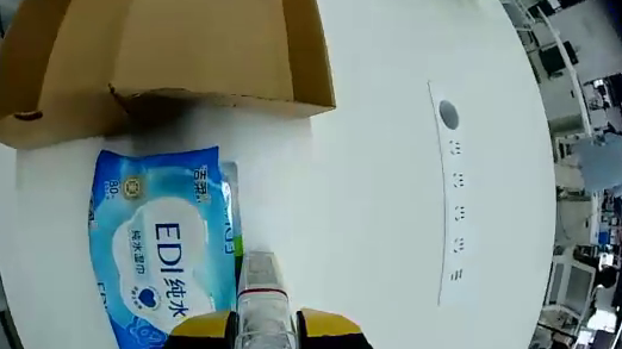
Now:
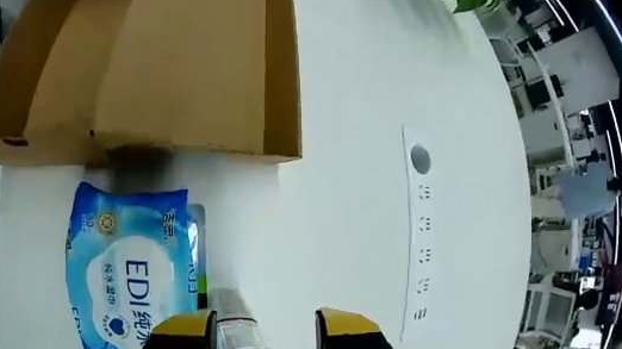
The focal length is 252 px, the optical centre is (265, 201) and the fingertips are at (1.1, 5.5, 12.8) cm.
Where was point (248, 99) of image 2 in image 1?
[272, 51]
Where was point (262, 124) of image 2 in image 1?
[289, 74]
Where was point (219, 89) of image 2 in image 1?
[242, 42]
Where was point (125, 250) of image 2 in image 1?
[154, 213]
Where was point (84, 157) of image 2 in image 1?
[102, 127]
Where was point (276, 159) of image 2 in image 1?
[308, 111]
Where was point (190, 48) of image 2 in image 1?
[206, 6]
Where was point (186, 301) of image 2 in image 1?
[223, 263]
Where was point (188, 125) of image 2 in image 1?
[215, 77]
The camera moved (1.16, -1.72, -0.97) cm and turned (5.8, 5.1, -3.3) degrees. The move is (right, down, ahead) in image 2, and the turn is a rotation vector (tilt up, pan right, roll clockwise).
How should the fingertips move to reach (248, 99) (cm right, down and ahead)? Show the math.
Same point in image 1: (272, 51)
Lens distortion: too large to triangulate
Depth ≈ 22.0 cm
Right of the camera ≈ -1.6 cm
Down from the camera ≈ -9.5 cm
Offset = (right, down, depth) - fingertips = (-1.6, -9.5, 22.0) - (1.1, 5.5, 12.8) = (-2.7, -15.0, 9.2) cm
If I closed now, would that point be between the fingertips? no
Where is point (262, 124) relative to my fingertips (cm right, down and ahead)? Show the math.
Same point in image 1: (289, 74)
Lens distortion: too large to triangulate
Depth ≈ 23.1 cm
Right of the camera ≈ -0.3 cm
Down from the camera ≈ -7.3 cm
Offset = (right, down, depth) - fingertips = (-0.3, -7.3, 23.1) - (1.1, 5.5, 12.8) = (-1.4, -12.8, 10.3) cm
If I closed now, would that point be between the fingertips? no
